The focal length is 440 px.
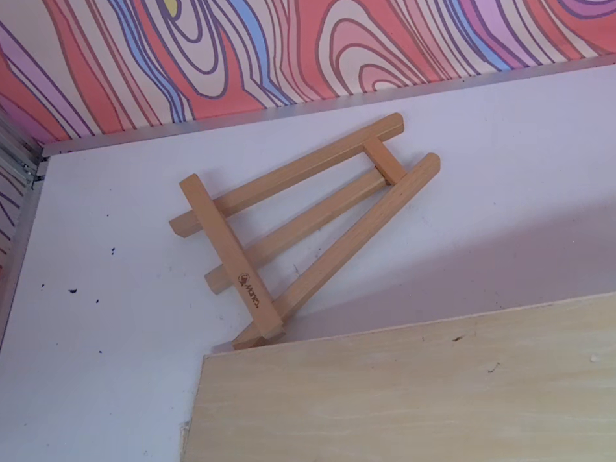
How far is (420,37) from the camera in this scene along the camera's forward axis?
1.784ft

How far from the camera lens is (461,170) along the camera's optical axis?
1.586ft

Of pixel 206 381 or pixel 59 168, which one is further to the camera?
pixel 59 168

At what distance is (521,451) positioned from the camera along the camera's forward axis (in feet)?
0.791

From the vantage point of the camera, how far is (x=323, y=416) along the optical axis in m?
0.317

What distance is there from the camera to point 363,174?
50.6 centimetres

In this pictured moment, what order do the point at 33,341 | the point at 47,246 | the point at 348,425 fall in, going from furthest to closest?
the point at 47,246, the point at 33,341, the point at 348,425

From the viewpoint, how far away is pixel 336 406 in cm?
31.7

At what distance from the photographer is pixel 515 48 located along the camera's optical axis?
549mm

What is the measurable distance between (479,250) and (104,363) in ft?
1.285

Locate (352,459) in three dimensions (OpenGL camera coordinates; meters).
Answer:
(0.031, -0.148, -0.287)

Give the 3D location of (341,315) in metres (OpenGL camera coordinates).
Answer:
(0.035, -0.079, -0.429)

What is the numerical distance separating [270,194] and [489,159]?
254mm

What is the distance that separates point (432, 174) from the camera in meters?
0.460

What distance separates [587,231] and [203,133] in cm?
47.0

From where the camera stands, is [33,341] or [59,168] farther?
[59,168]

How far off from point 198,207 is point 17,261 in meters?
0.253

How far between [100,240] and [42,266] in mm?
65

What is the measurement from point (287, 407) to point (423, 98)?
39.1 centimetres

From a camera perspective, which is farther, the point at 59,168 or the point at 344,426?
the point at 59,168

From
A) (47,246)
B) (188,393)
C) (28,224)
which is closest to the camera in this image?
(188,393)

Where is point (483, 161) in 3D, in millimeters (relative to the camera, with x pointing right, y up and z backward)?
(203, 75, -482)

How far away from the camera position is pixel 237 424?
349 mm
